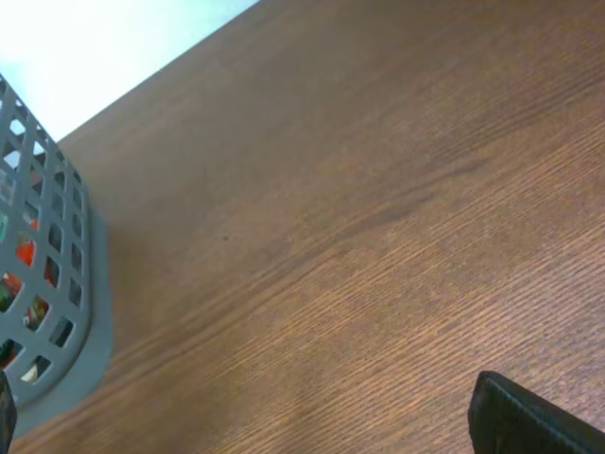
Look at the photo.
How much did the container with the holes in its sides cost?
I can't tell its price from a photo.
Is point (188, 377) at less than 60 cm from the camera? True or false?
true
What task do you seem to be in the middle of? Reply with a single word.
Unclear
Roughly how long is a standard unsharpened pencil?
A standard unsharpened pencil is about 19 centimetres long.
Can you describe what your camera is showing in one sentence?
A brown wood-grain surface fills most of the view, with part of a grey-blue plastic basket holding some colourful items at the left, a pale area in the top left corner, and dark gripper parts at the bottom edges.
